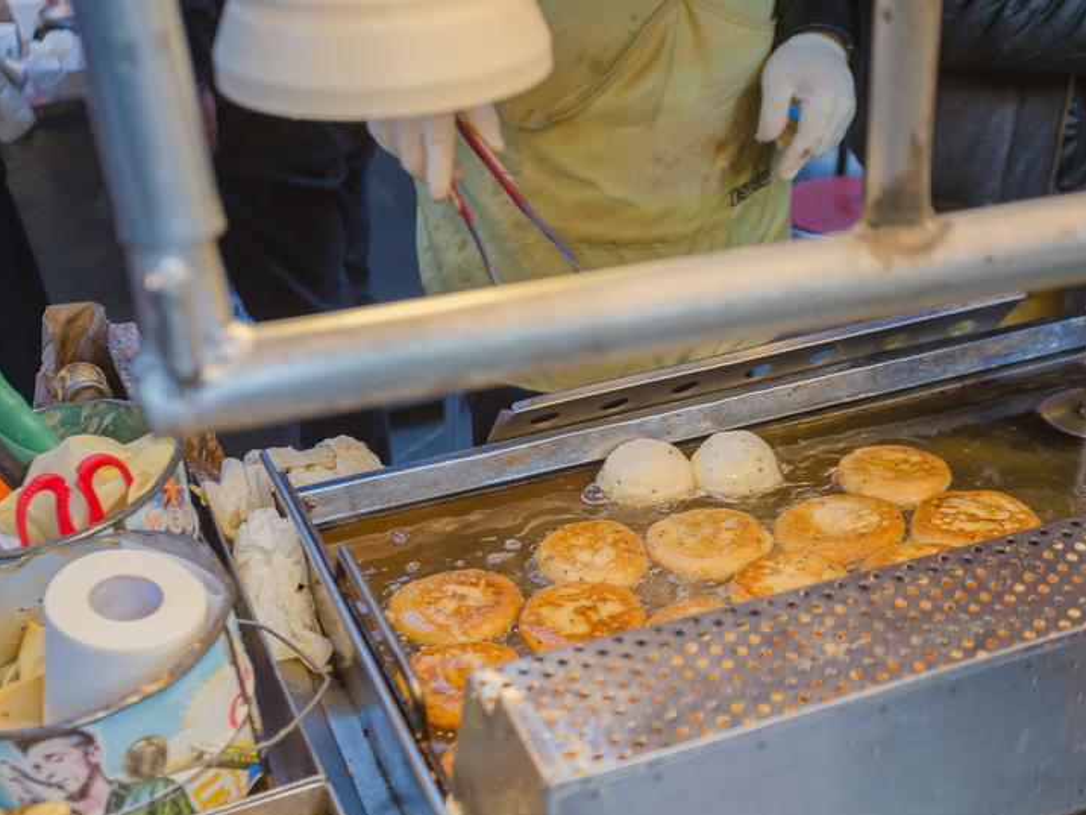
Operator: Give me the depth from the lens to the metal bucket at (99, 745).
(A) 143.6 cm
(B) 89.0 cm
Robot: B
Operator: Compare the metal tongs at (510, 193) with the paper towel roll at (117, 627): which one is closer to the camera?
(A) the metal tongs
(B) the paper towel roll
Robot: B
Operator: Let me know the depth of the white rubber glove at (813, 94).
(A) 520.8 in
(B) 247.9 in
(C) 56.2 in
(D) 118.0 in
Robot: C
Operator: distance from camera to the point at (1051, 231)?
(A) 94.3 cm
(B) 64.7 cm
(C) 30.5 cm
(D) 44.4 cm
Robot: B
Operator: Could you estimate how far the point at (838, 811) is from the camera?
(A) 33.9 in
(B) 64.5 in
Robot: A
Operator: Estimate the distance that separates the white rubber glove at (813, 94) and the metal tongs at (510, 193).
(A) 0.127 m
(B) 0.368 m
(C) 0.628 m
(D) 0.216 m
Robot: B
